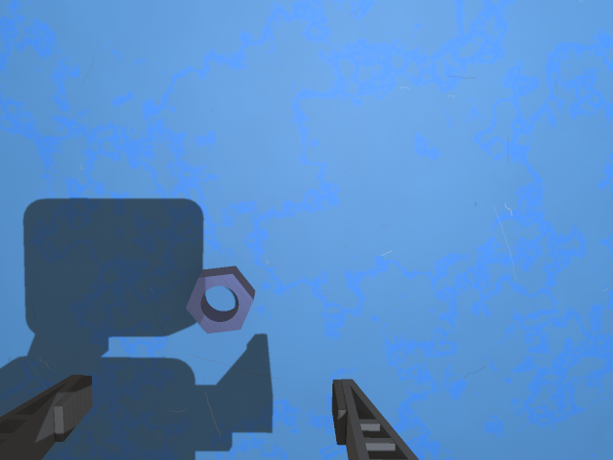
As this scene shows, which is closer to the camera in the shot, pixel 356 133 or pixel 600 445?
pixel 356 133

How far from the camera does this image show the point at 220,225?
27.3 cm

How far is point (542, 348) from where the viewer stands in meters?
0.297

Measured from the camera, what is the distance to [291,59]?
25.9 centimetres

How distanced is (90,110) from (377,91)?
0.154 metres

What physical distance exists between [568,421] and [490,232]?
135 mm

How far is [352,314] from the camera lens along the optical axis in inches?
11.30

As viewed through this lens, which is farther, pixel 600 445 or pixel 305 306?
pixel 600 445

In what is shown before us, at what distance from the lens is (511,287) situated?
0.948 feet

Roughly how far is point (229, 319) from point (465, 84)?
0.182 meters

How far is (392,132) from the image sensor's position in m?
0.268

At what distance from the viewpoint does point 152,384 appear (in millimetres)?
289

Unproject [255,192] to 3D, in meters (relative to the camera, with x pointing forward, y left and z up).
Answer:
(0.271, 0.029, 0.021)

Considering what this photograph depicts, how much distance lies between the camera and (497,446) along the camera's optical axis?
1.011 ft

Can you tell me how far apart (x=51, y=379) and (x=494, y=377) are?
26.6cm

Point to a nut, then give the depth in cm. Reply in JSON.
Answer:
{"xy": [214, 315], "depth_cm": 27.3}

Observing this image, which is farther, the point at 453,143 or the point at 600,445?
the point at 600,445

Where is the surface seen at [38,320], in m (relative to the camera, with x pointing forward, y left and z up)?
(0.278, 0.153, -0.052)
